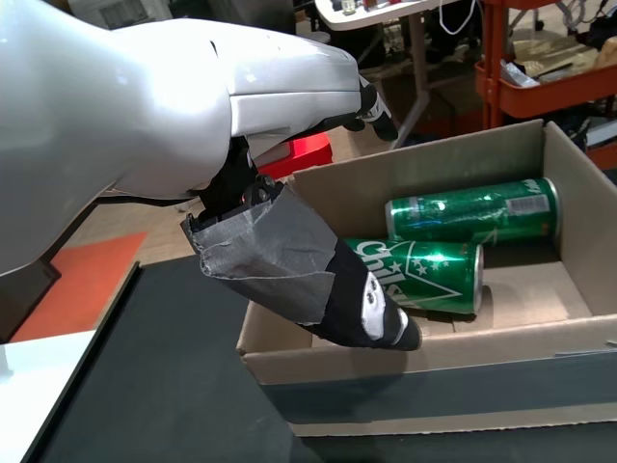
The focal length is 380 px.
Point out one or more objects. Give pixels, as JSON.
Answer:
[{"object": "back wall", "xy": [434, 170]}, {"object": "open cardboard box", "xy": [434, 387]}]

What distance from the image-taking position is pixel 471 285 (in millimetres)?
352
